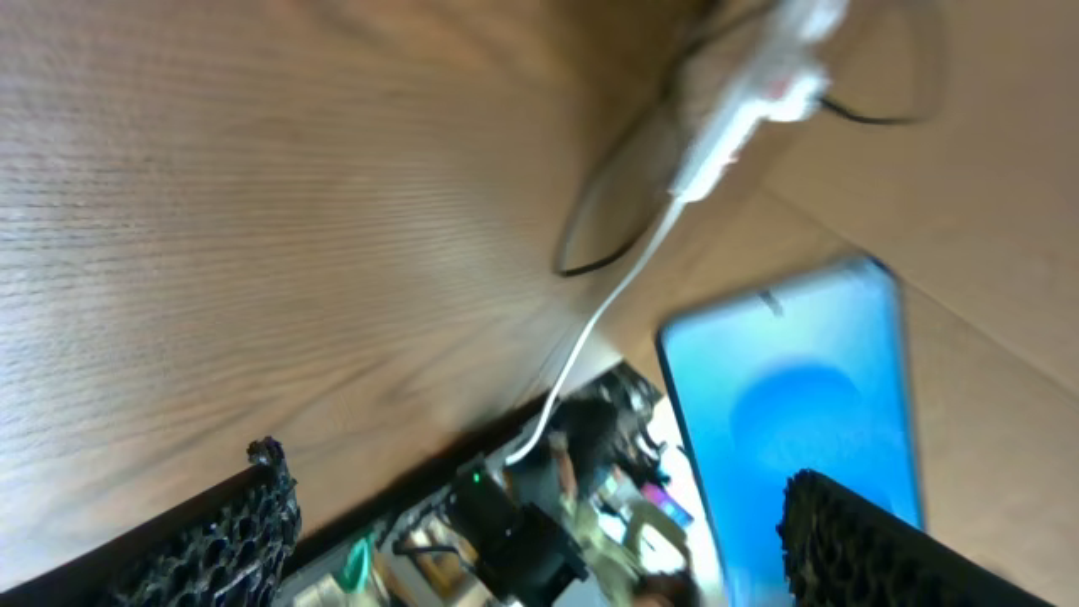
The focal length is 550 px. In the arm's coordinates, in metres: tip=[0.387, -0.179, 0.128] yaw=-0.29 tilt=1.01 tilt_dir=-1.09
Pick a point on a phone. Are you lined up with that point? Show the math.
Phone: at (781, 361)
Where the gripper would land, going straight down: (129, 96)
Offset right in the picture ≈ 0.088 m
Offset up in the picture ≈ -0.064 m
Picture right, in the arm's axes = (cos(yaw), sin(yaw)) = (cos(-0.29), sin(-0.29)) = (0.958, -0.286)
Picture up, in the arm's axes = (-sin(yaw), cos(yaw)) = (0.286, 0.958)
Move = offset right · picture right + offset up · picture up = 0.088 · (0.958, -0.286) + (-0.064) · (0.286, 0.958) = (0.066, -0.086) m
Goal = tip + move = (0.387, -0.179) + (0.066, -0.086) = (0.453, -0.265) m
Length of the move = √(0.066² + (-0.086)²) = 0.108 m
Lined up (within 0.02 m)? 0.108 ≥ 0.02, so no
